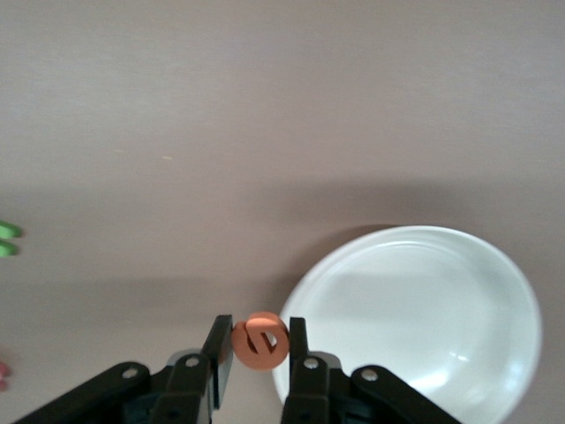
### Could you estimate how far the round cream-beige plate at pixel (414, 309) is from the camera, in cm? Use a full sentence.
The round cream-beige plate at pixel (414, 309) is at a depth of 26.6 centimetres.

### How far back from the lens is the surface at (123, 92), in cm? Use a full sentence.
The surface at (123, 92) appears at a camera distance of 22.8 centimetres.

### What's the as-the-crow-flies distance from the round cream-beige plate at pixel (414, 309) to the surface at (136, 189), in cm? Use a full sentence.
Measured point to point, the round cream-beige plate at pixel (414, 309) and the surface at (136, 189) are 22.8 centimetres apart.

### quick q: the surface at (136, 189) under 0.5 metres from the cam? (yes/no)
yes

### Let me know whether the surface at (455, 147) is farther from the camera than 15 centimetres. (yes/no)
yes

